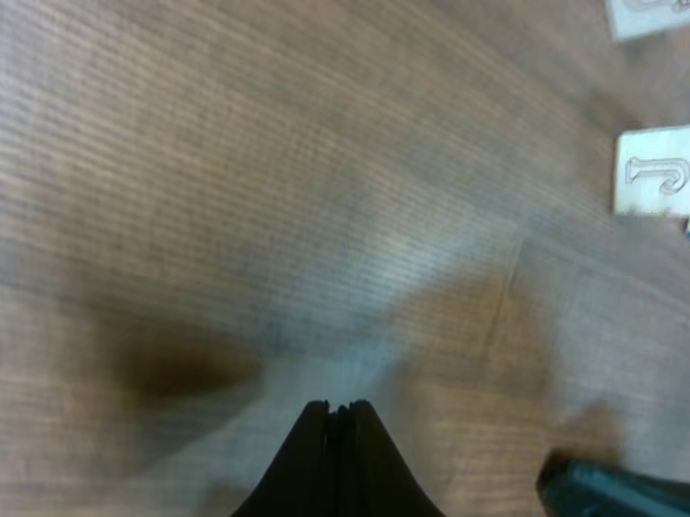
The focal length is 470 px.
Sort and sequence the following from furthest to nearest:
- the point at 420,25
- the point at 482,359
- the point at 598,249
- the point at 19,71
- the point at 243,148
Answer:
the point at 598,249 → the point at 482,359 → the point at 420,25 → the point at 243,148 → the point at 19,71

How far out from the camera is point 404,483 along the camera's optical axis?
0.202 ft

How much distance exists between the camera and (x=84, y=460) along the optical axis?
0.289 feet

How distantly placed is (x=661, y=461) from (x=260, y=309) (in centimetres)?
23.8

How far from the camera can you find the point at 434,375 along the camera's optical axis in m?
0.137

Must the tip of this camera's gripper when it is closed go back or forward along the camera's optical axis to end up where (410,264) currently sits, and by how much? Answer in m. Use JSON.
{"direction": "forward", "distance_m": 0.032}

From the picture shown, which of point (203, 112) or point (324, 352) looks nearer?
point (203, 112)

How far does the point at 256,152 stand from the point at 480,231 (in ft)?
0.243

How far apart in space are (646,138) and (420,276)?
0.105m

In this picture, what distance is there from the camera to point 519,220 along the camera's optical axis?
15.0 centimetres

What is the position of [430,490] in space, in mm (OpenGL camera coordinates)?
(26, -71, -142)

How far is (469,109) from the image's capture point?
0.133 meters

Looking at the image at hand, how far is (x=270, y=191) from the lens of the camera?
10.3cm

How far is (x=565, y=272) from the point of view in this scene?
0.167 metres

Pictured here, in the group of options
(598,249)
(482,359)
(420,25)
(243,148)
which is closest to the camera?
(243,148)

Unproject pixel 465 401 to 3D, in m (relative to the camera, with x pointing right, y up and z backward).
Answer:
(0.037, -0.045, -0.145)

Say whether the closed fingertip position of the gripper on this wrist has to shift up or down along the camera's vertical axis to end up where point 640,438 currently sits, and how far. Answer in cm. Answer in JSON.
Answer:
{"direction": "down", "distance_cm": 5.0}

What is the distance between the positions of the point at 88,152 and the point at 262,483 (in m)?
0.064

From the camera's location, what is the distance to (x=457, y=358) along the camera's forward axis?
0.465 ft

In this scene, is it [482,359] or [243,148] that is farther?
[482,359]

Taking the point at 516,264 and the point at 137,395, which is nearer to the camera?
the point at 137,395

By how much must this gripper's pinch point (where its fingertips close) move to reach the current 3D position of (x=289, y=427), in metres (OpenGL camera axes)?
(-0.012, -0.007, -0.017)

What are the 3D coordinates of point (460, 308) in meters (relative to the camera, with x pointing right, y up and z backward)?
(0.034, -0.015, -0.140)

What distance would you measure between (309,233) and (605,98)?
13.0 centimetres

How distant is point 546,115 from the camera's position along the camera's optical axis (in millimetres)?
152

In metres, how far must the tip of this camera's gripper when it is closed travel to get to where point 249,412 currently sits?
0.023

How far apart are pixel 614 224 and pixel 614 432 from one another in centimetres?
9.2
